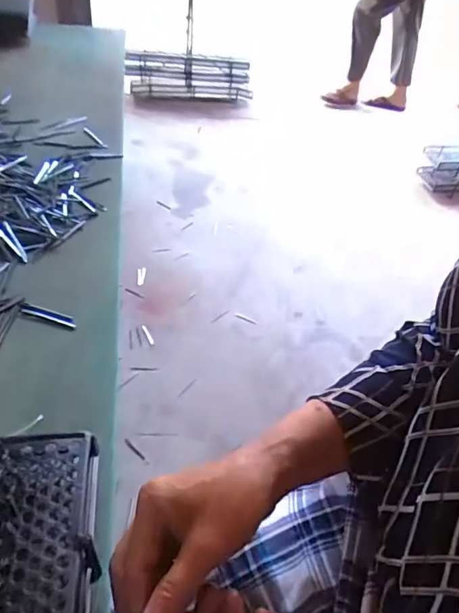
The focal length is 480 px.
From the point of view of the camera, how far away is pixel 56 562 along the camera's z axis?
1.043ft

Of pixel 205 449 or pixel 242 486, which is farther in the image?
pixel 205 449

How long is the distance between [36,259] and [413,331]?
1.532 feet

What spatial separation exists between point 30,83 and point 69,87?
10.6 cm

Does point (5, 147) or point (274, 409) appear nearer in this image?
point (5, 147)

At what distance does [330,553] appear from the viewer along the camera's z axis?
0.410 meters

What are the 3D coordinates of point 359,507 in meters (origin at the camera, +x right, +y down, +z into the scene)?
(0.110, 0.170, 0.420)

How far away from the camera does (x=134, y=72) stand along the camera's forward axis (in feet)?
8.409

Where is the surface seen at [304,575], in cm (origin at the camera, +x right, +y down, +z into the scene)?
(6.0, 21.7, 40.3)

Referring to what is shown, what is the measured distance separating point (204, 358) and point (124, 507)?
0.412 m

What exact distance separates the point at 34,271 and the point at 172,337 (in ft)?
2.586

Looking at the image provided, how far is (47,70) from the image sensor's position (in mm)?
1256

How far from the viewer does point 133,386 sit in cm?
119.9

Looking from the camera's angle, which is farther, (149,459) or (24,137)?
(149,459)

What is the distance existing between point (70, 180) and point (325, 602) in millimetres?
654

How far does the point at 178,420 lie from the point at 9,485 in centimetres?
84.0

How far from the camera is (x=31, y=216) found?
26.54 inches

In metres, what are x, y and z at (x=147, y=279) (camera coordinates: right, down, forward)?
(-0.262, -0.087, 1.524)

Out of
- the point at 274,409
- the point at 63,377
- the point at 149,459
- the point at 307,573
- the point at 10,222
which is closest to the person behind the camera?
the point at 307,573

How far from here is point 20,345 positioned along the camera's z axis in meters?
0.524

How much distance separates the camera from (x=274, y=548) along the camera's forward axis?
425 mm

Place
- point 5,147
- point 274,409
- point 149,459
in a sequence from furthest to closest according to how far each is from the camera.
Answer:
point 274,409 → point 149,459 → point 5,147

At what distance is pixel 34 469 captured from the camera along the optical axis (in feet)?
1.160
